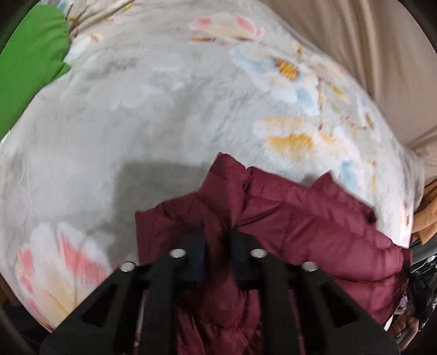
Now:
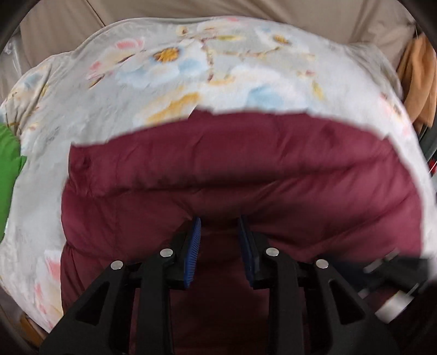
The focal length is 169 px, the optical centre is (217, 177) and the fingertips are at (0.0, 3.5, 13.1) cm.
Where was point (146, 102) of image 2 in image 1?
[267, 114]
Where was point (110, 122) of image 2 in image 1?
[224, 107]
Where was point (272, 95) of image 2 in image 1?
[352, 176]
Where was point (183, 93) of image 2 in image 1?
[301, 130]
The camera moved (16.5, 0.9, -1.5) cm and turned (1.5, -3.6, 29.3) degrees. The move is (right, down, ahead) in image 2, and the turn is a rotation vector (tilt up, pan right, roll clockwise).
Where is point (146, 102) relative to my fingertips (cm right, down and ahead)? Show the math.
Same point in image 1: (267, 114)
Lens distortion: too large to triangulate
Depth by eye: about 26.3 cm
Right of the camera: about -12.9 cm
Down from the camera: about -13.6 cm
From the fingertips = (right, down, depth) - fingertips = (-12.9, -13.6, 26.3) - (0.0, 3.5, 13.1) = (-12.9, -17.1, 13.2) cm
Between the fingers? no
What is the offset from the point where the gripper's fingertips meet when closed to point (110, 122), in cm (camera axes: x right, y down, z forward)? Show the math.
Same point in image 1: (224, 107)
Lens distortion: too large to triangulate
Depth by eye: about 24.3 cm
Right of the camera: about -19.1 cm
Down from the camera: about -9.8 cm
From the fingertips = (right, down, depth) - fingertips = (-19.1, -9.8, 24.3) - (0.0, 3.5, 13.1) = (-19.1, -13.3, 11.2) cm
Between the fingers? no
